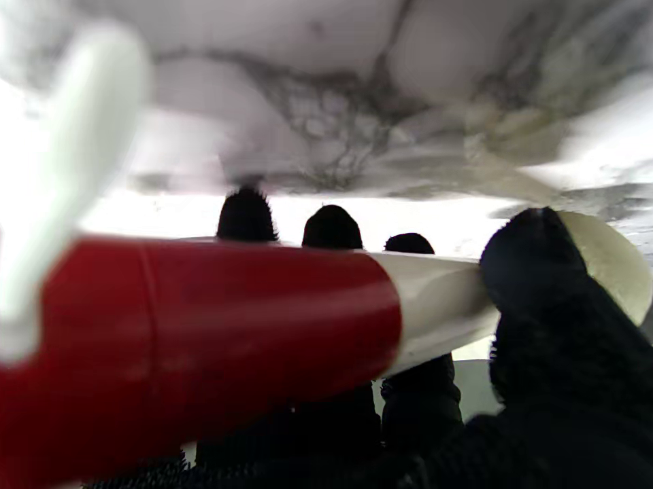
what depth is the surface at (475, 67) at
Roughly is fine.
Answer:
6 cm.
Give the 3D distance separating the surface at (475, 67) and the surface at (174, 140). Roughly is fine.
Answer:
6 cm.
distance from the surface at (311, 92) to the surface at (345, 187)? Roughly is fine.
Answer:
6 cm.
If you measured from the camera, how much farther would the surface at (345, 187) be than the surface at (174, 140)? Roughly is fine.
Answer:
4 cm.
From this vantage point, how far off is the surface at (175, 102)? Roughly is fine.
Answer:
7 cm.
